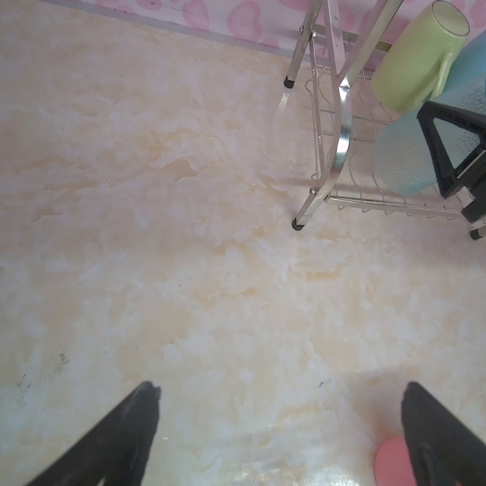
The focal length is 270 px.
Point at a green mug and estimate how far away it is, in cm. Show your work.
Position in the image: (410, 75)
Edge pixels: (396, 40), (447, 75)
Size in pixels = √((447 − 396)² + (75 − 40)²) = 62 px
Actual size ≈ 8.0 cm
Depth = focal length × actual size / size in pixels = 270 × 8.0 / 62 = 34.8 cm
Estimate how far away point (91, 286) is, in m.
0.282
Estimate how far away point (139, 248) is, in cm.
30.5
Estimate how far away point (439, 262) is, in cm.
41.2
